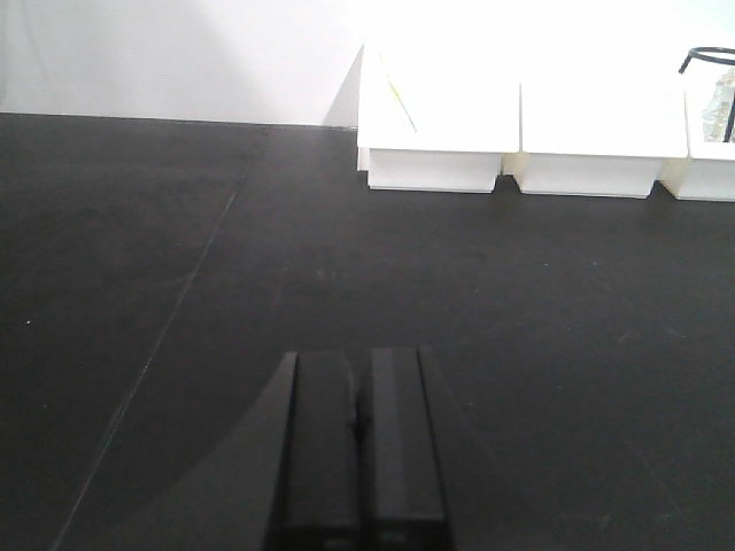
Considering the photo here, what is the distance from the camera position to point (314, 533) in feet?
0.238

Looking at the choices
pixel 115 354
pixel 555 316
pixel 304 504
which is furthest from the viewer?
pixel 555 316

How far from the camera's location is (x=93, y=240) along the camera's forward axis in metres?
0.485

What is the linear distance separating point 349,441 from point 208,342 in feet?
0.995

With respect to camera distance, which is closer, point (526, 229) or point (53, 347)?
point (53, 347)

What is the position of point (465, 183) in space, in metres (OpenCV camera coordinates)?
(0.114, -0.072, 0.583)

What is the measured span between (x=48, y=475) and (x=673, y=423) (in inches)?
13.14

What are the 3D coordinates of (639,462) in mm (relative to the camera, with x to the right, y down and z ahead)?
(149, 110, 300)

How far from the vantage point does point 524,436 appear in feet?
1.025

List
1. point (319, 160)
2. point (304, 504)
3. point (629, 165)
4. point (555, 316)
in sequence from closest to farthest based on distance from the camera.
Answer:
point (304, 504)
point (555, 316)
point (629, 165)
point (319, 160)

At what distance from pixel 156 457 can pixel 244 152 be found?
443mm

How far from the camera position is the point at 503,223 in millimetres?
530

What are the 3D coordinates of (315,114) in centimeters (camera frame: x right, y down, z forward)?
(-5.4, -18.7, 76.4)

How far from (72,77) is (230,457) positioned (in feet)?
2.642

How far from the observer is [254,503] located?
0.067 metres

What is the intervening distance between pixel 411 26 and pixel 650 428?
55.1cm

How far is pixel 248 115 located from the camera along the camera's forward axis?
2.524 feet

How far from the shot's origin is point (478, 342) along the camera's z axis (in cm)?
38.0

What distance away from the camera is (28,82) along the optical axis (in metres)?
0.756

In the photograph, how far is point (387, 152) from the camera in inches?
22.12

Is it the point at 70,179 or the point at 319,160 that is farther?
the point at 319,160

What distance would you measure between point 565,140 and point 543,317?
0.709 feet

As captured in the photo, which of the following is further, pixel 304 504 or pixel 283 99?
pixel 283 99
